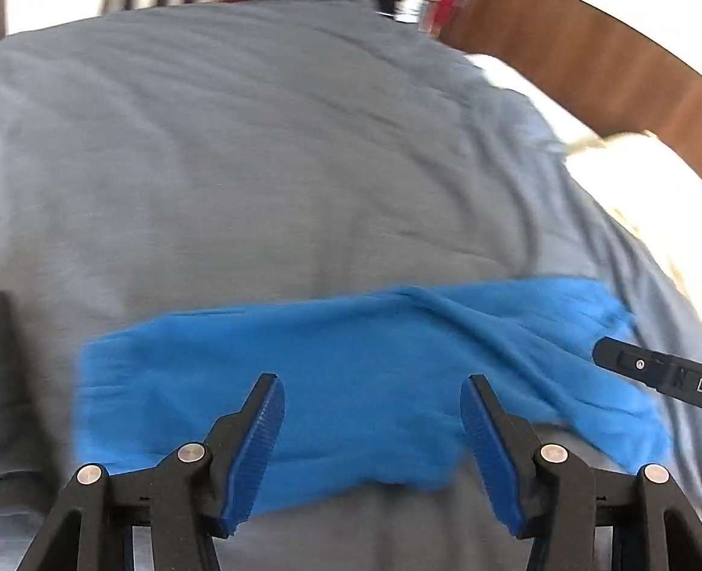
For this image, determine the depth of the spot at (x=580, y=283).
~44.6 centimeters
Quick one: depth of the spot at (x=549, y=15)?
~87.1 centimeters
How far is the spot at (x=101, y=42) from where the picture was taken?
~60.4 centimeters
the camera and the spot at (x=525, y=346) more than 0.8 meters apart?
No
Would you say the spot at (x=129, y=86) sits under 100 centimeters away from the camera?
Yes
